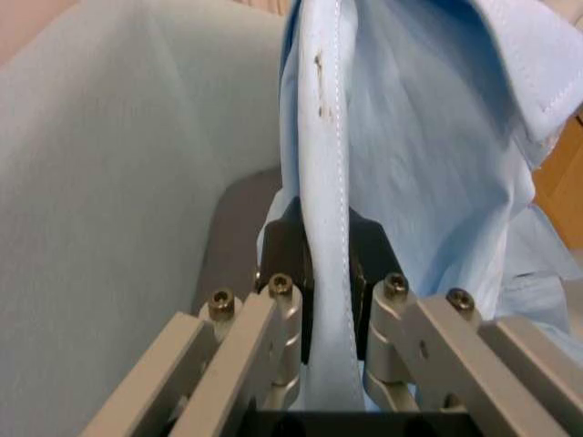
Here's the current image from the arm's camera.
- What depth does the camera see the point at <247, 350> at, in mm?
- approximately 69 mm
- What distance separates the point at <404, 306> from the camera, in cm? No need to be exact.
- approximately 9 cm
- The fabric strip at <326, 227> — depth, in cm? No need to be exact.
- approximately 10 cm
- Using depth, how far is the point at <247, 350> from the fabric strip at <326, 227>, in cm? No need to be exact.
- approximately 4 cm
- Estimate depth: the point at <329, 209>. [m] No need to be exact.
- approximately 0.10 m
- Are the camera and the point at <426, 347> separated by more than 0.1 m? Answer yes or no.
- no
